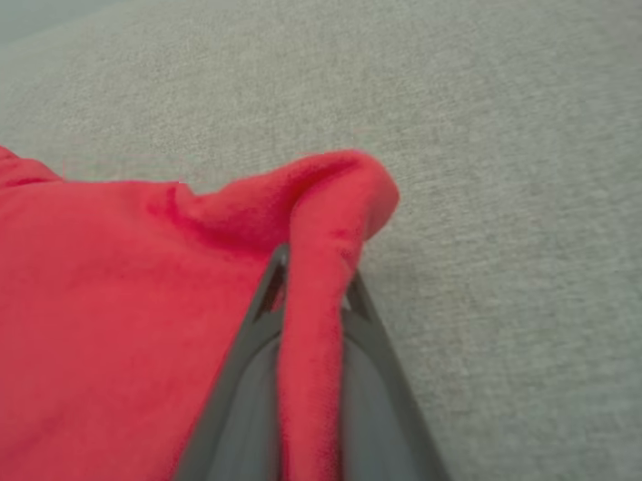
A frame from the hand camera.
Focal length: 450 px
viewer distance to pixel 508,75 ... 6.4 in
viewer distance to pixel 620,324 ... 4.4 in
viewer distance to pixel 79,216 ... 5.3 in
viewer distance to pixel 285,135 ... 6.7 in
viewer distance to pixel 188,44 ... 9.2 in
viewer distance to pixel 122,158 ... 7.4 in
